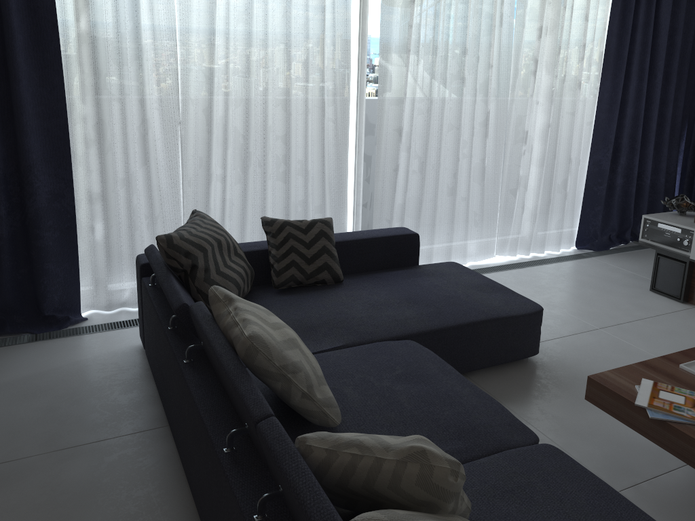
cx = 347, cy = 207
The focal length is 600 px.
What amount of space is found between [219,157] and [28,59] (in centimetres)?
114

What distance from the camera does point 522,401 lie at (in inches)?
108

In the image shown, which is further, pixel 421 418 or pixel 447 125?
pixel 447 125

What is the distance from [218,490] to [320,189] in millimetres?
2529

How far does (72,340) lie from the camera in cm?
322

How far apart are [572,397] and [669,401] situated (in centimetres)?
72

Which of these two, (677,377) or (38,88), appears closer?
(677,377)

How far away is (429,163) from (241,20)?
1.65m

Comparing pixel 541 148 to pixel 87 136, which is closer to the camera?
pixel 87 136

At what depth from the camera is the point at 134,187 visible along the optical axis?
11.5 ft

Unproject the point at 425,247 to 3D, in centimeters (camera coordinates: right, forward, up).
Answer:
(58, 444, -30)

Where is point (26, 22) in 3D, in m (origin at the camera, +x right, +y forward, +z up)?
(-1.63, 3.04, 0.94)

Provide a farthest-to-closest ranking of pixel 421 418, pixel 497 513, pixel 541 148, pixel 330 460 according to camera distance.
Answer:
pixel 541 148
pixel 421 418
pixel 497 513
pixel 330 460

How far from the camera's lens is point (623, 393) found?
7.14ft

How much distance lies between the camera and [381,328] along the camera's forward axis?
272 centimetres

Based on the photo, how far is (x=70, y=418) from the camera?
2517 mm

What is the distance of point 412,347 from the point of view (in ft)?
8.51

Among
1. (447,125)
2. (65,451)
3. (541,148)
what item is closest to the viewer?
(65,451)

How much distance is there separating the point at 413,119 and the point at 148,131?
5.75ft

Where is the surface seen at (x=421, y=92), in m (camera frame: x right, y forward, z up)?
(0.51, 4.17, 0.80)

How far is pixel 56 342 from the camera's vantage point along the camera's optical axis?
3.18m

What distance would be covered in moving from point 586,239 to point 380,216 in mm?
2084

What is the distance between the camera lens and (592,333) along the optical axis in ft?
11.4
